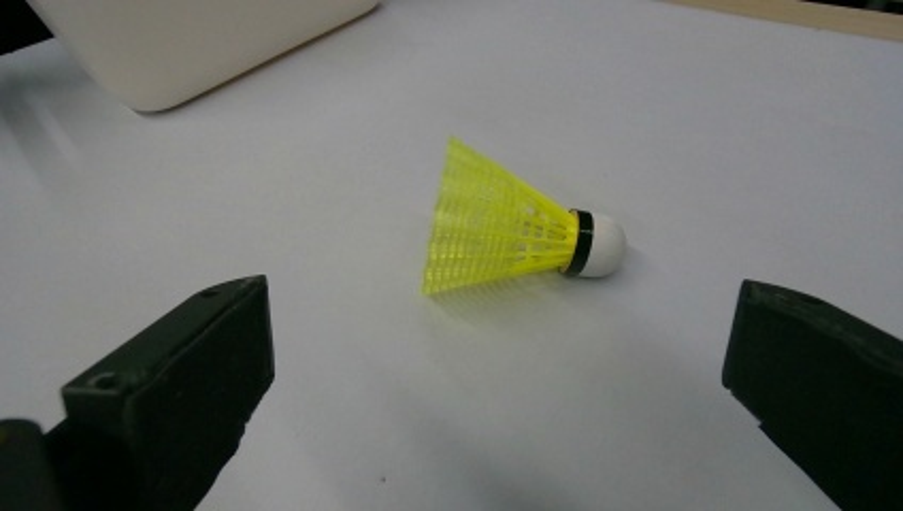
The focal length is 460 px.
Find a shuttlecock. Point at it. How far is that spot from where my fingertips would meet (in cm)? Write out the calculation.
Where the fingertips would meet: pixel (487, 282), depth ≈ 11.2 cm
Shuttlecock: pixel (510, 226), depth ≈ 17.7 cm
Ahead = object depth - fingertip depth = 17.7 - 11.2 = 6.5 cm
Right of the fingertips ≈ 1.4 cm
Down from the fingertips ≈ -1.7 cm
Distance = √(ahead² + right² + down²) = √(6.5² + 1.4² + (-1.7)²) = 6.9 cm
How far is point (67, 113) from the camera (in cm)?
37.2
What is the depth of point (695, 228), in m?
0.20
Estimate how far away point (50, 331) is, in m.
0.22
